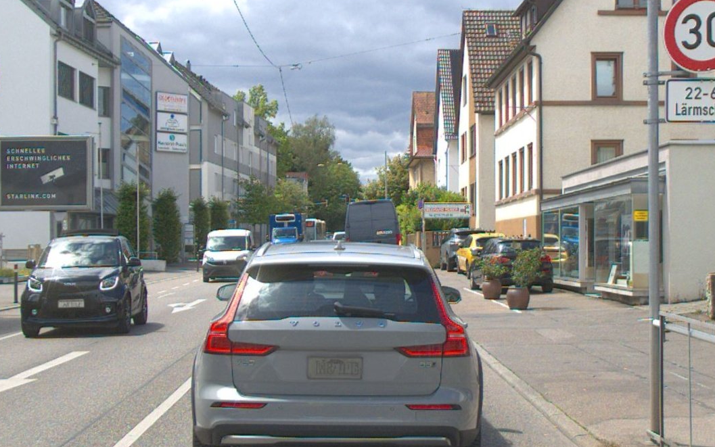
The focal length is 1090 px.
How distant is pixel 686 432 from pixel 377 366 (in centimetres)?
326

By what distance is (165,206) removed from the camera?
191 ft

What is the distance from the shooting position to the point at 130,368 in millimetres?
12867

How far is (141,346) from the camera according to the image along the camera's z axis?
1556 centimetres

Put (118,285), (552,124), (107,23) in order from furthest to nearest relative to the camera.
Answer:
(107,23)
(552,124)
(118,285)

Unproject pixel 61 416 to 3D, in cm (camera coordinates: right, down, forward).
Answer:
(-250, 155, 922)

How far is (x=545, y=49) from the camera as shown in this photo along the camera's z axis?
3727 cm

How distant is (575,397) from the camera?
10.4 meters

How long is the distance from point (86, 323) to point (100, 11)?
152 ft

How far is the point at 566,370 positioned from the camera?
40.9 feet

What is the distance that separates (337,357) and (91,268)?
1247cm

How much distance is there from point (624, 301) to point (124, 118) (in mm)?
41749

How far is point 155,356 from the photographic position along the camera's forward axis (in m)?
14.3

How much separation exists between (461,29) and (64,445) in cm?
5246

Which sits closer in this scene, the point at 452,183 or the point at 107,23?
the point at 107,23

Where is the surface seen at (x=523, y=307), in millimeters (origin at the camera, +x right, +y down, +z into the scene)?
(3453, 1663, 22723)

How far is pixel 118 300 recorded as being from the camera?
1758 centimetres

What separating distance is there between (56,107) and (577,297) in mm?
32289

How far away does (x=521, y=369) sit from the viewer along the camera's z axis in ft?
41.7

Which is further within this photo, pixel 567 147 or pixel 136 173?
pixel 136 173

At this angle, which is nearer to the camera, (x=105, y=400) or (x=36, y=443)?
(x=36, y=443)

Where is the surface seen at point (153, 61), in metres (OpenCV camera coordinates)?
(-11.42, -8.61, 61.44)

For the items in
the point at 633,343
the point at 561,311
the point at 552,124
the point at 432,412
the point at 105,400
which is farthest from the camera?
the point at 552,124
